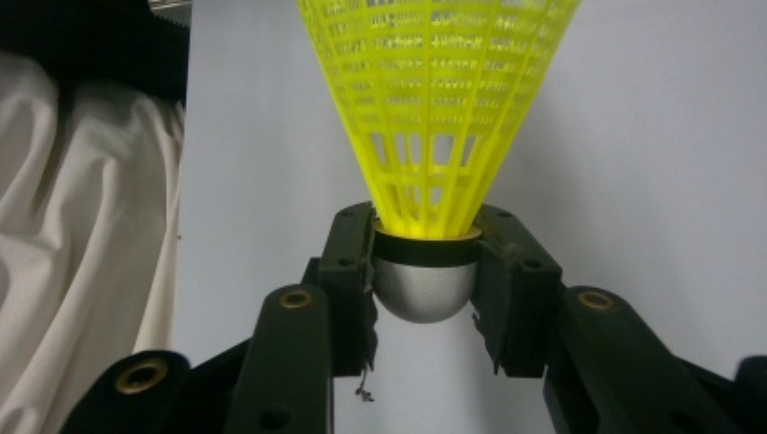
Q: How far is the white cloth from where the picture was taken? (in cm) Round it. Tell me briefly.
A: Approximately 24cm.
